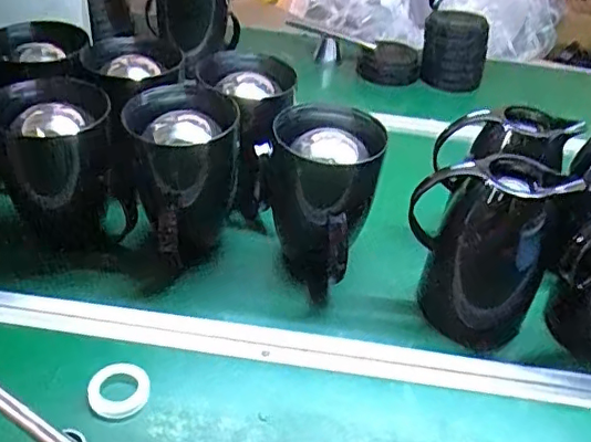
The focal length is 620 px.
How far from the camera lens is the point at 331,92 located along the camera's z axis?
52.45 inches

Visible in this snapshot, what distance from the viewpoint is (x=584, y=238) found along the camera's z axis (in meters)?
0.655

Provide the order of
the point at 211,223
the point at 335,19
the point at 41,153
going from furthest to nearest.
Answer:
the point at 335,19, the point at 211,223, the point at 41,153

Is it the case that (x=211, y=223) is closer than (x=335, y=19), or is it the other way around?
(x=211, y=223)

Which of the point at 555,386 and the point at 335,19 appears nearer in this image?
the point at 555,386

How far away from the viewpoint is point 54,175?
2.492 feet

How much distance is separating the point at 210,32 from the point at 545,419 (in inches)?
31.77

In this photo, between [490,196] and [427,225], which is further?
[427,225]

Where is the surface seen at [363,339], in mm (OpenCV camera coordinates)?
(79, 138, 722)

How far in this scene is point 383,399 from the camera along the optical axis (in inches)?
25.81

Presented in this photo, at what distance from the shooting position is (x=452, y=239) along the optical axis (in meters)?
0.693

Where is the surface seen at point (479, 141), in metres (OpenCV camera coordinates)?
(0.228, -0.098, 0.771)

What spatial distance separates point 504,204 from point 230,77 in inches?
15.33

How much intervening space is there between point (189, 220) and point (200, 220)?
0.015 meters

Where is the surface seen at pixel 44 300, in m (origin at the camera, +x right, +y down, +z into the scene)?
(-0.281, 0.089, 0.699)

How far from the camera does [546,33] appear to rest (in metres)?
1.749

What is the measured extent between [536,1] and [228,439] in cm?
151.5

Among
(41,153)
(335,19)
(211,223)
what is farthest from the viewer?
(335,19)

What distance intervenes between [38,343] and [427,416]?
16.39 inches

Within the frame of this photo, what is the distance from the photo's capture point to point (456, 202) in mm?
687

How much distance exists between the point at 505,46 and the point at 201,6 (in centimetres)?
91.3

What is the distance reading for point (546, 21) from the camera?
1737 millimetres

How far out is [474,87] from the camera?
4.302ft
